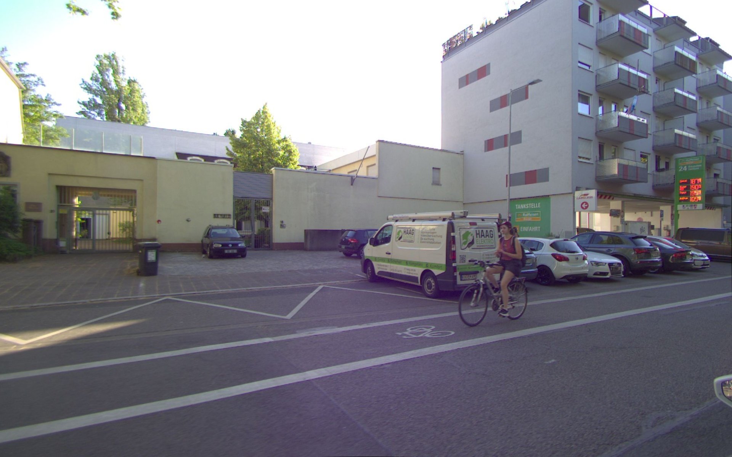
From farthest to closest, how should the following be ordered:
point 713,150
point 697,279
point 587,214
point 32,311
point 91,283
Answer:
point 587,214 → point 713,150 → point 697,279 → point 91,283 → point 32,311

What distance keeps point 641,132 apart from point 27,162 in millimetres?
37568

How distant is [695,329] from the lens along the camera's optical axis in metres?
5.83

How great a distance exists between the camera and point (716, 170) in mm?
34527

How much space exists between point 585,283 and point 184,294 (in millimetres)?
11570

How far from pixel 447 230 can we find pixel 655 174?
92.3 ft

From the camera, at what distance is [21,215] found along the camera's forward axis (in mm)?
15988

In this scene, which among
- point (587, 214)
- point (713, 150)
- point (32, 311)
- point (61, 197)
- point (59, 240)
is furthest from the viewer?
point (587, 214)

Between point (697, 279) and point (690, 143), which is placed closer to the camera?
point (697, 279)

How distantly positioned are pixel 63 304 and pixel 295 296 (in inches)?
204

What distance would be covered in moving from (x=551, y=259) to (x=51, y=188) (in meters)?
22.2

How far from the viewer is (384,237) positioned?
11.4 metres

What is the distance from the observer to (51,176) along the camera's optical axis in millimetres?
18097

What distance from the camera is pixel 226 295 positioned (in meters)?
9.64

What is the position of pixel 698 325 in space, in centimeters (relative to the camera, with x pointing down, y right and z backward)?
(148, 541, -616)

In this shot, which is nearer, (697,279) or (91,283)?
(91,283)

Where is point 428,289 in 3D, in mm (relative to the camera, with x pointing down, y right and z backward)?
(1441, 1537, -9638)

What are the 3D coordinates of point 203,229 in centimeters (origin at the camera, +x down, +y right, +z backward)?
(-8, -944, -2137)

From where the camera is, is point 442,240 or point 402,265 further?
point 402,265

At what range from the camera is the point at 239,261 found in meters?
16.1

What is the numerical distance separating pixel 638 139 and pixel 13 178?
37533 millimetres

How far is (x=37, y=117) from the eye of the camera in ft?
91.3

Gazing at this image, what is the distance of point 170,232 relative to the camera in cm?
2058
